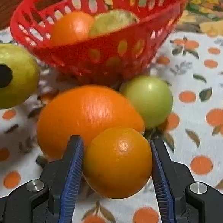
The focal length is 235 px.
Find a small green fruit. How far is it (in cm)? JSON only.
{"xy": [148, 102], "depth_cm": 20.9}
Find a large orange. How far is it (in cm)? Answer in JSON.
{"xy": [86, 119], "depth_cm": 16.2}
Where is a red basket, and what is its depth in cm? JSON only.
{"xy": [99, 58], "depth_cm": 22.6}
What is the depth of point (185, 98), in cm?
26.2
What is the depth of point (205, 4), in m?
1.168
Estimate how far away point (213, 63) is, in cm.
30.7
